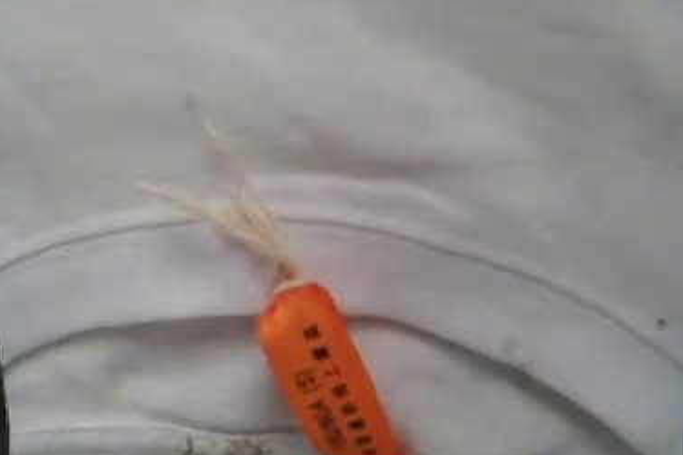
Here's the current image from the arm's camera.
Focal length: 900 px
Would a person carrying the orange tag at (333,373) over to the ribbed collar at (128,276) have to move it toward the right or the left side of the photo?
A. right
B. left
B

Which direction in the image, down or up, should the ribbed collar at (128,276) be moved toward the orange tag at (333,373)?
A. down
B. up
A

